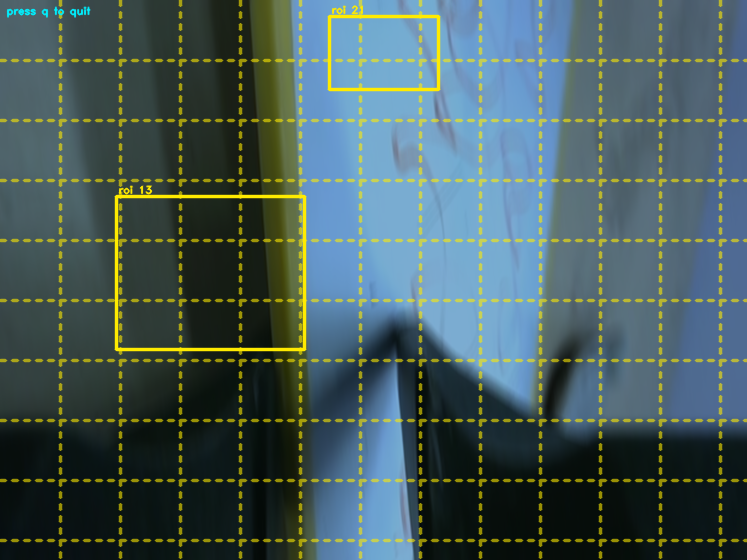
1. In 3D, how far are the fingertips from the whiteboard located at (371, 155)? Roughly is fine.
The whiteboard located at (371, 155) is 6 cm away.
